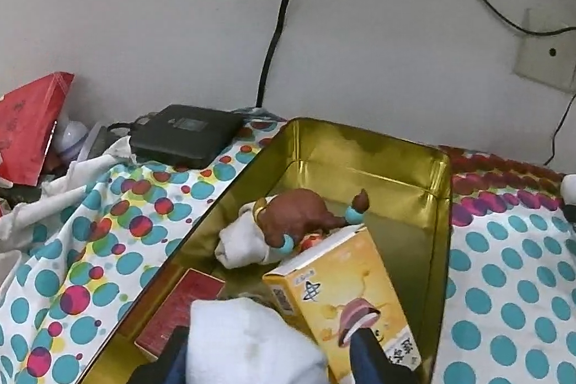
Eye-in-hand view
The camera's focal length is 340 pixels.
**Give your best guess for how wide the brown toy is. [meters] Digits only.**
0.042

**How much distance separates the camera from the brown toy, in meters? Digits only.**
0.202

